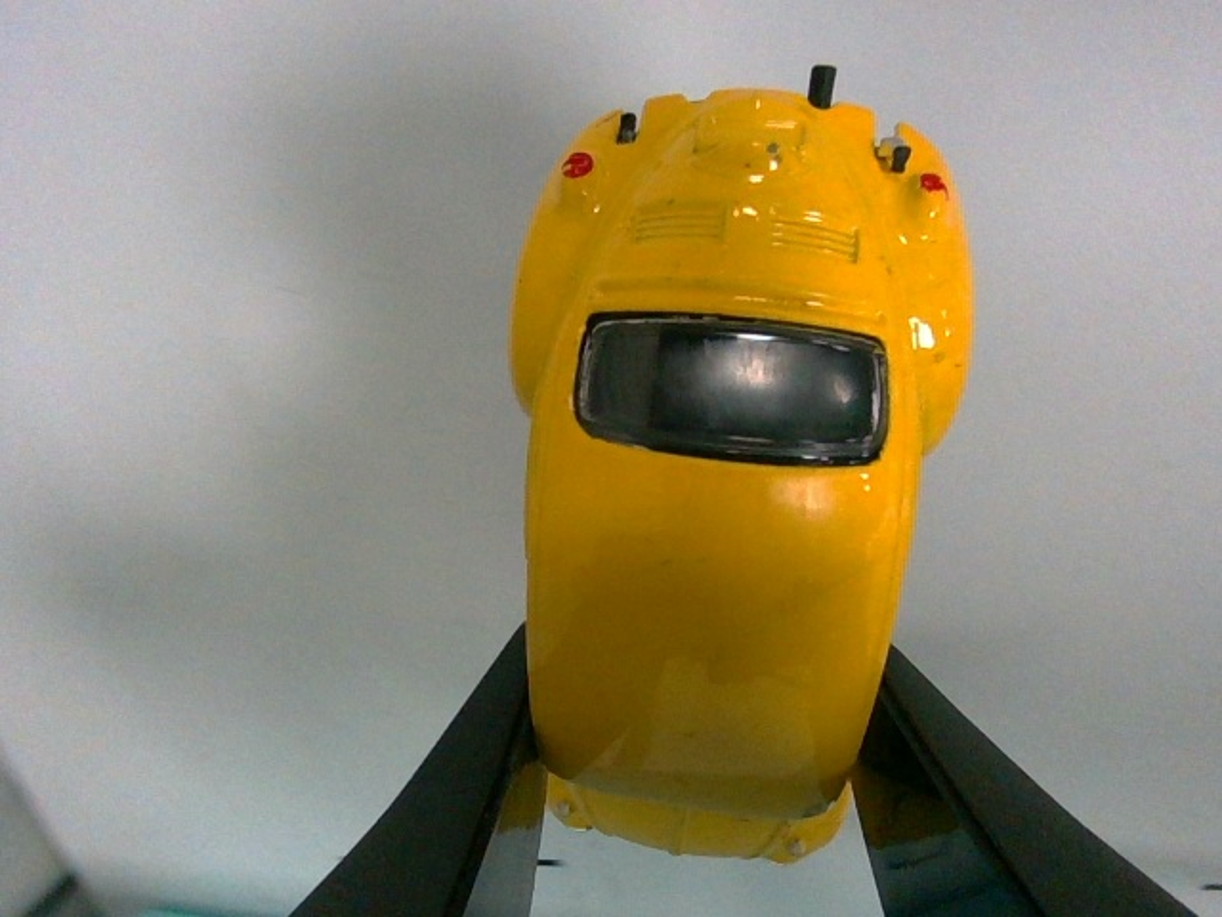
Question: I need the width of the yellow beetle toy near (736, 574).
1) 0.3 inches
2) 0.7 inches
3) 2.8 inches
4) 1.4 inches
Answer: 4) 1.4 inches

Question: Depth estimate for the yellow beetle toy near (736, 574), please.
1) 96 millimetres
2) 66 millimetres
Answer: 2) 66 millimetres

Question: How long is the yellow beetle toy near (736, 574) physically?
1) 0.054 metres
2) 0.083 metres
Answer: 2) 0.083 metres

